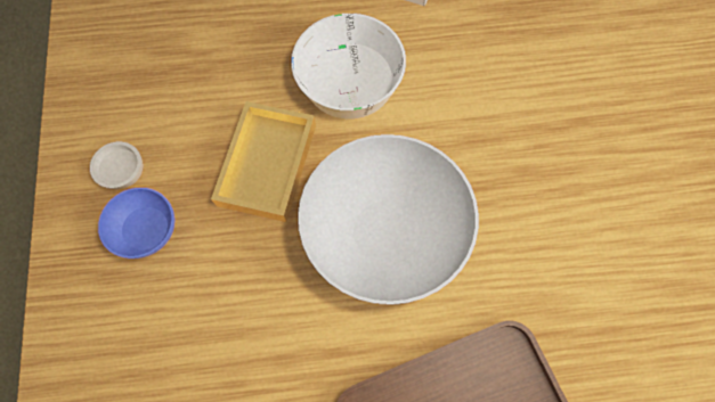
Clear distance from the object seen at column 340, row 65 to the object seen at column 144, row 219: 21.1 cm
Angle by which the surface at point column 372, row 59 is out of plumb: 90°
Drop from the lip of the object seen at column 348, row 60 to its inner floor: 3.9 cm
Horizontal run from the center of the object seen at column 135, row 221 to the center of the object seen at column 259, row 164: 16.8 cm
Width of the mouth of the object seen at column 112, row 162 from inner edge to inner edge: 5.4 cm
